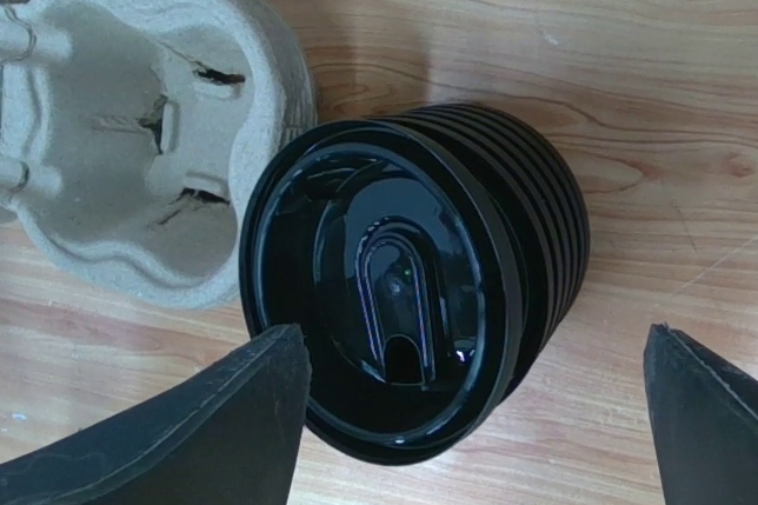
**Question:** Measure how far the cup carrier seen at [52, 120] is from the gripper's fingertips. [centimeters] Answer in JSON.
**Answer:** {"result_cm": 19.1}

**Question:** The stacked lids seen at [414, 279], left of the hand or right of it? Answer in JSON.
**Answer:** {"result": "left"}

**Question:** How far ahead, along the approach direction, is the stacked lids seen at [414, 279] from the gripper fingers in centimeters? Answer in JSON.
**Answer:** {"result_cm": 4.7}

